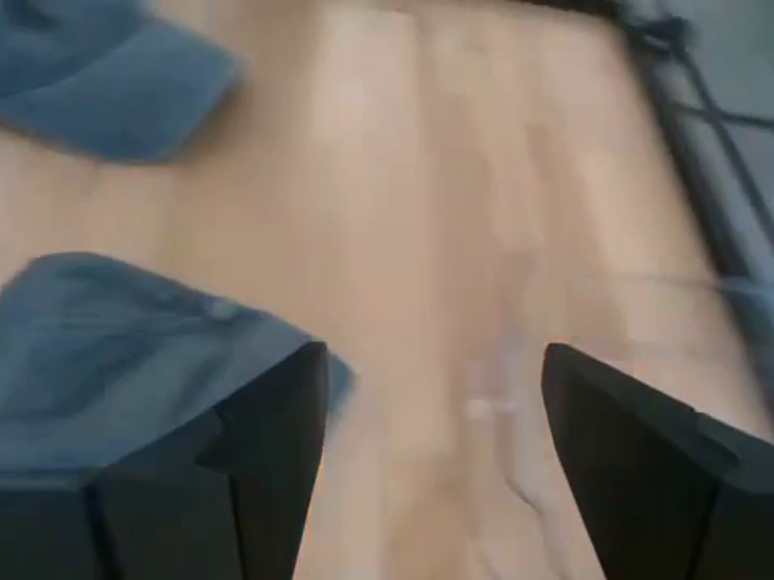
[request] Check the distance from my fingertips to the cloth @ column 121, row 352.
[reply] Measured from the fingertips, the cloth @ column 121, row 352 is 21.0 cm away.
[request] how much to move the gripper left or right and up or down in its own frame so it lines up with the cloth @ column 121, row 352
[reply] The sideways and vertical offset from the gripper's axis to the cloth @ column 121, row 352 is 14.4 cm left and 6.5 cm down.
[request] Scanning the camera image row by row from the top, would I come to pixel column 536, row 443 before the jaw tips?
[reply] No.
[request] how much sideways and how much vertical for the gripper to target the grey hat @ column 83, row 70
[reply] The sideways and vertical offset from the gripper's axis to the grey hat @ column 83, row 70 is 21.4 cm left and 7.2 cm up.
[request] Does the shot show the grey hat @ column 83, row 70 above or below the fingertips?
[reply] In the shot, the grey hat @ column 83, row 70 is above the fingertips.
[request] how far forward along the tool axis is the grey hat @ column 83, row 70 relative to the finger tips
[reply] Moving straight along its axis, the tool tip reaches the level of the grey hat @ column 83, row 70 after 28.2 cm.
